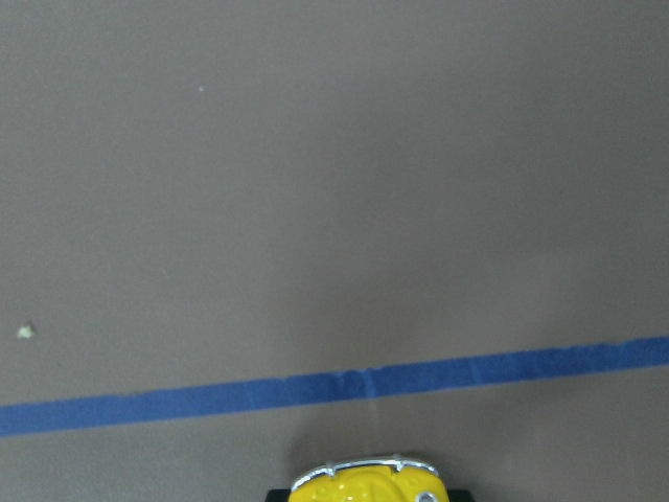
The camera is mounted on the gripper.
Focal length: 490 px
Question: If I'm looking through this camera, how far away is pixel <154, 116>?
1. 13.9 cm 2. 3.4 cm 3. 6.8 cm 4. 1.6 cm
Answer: 1.

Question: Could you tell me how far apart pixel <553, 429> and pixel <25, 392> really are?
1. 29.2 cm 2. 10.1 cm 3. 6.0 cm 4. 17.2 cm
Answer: 4.

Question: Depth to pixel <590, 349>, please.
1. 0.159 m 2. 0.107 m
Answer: 1.

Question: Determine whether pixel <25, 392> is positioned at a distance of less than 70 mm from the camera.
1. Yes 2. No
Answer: 2.

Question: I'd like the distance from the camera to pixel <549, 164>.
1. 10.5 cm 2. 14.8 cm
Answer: 2.

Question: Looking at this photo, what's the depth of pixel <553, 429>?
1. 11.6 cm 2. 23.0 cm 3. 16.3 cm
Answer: 3.

